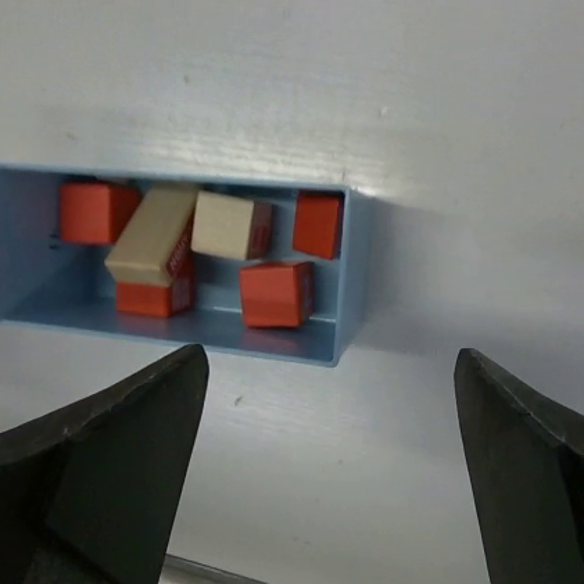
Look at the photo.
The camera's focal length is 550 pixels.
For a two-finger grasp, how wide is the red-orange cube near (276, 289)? approx. 4 centimeters
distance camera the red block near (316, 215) approx. 27 centimeters
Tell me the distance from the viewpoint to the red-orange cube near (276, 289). approx. 27 centimeters
